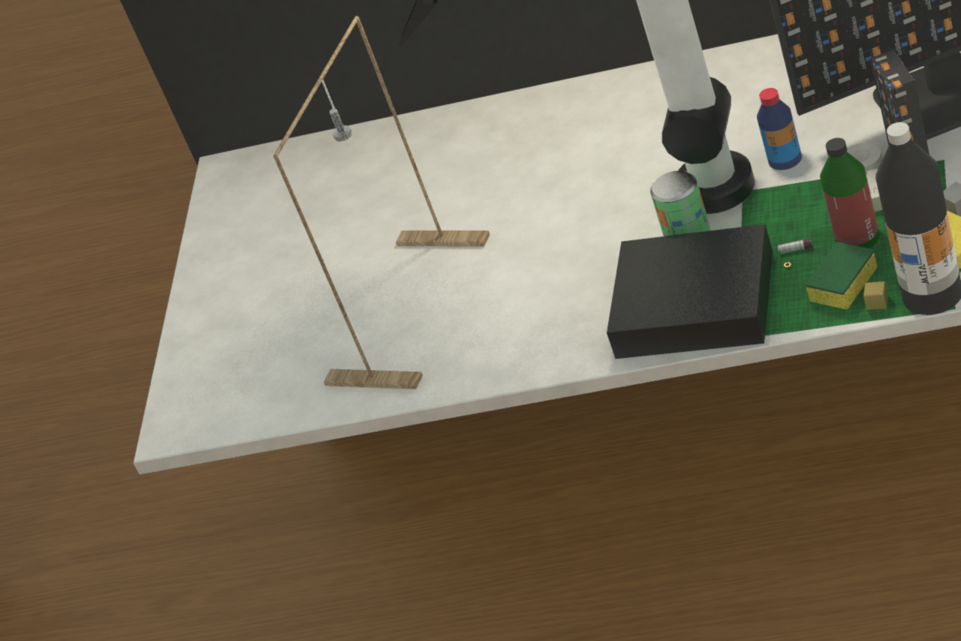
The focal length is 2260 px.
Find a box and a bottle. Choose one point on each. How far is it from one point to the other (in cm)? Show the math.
Box: pixel (691, 292), depth ≈ 338.1 cm
Bottle: pixel (848, 197), depth ≈ 335.7 cm
Difference across the image ≈ 27.1 cm
Depth difference = 338.1 − 335.7 = 2.4 cm
Straight-line distance = √(difference across the image² + depth difference²) = √(27.1² + 2.4²) = 27.2 cm
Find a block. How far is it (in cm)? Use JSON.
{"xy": [875, 296], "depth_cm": 330.3}
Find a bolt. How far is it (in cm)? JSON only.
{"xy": [340, 130], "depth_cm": 340.5}
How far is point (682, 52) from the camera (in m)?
3.418
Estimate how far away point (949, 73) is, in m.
3.622
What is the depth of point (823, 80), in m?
3.556
